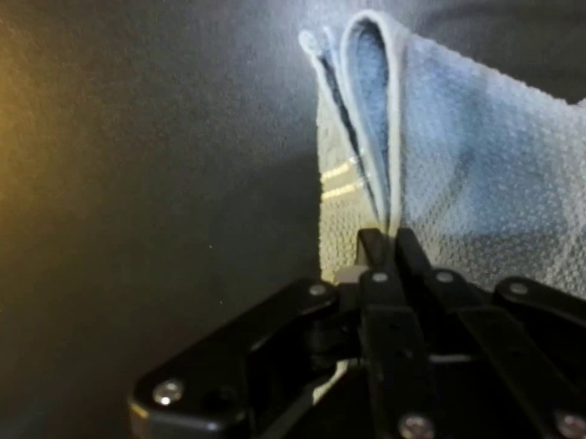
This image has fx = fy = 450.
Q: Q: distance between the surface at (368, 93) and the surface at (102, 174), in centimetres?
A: 18.3
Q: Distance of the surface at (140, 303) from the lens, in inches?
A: 11.8
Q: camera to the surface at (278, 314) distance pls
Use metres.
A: 0.110
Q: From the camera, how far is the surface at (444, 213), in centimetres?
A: 19.1
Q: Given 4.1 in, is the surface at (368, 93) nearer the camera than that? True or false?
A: False.
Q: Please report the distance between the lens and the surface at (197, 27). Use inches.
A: 10.1
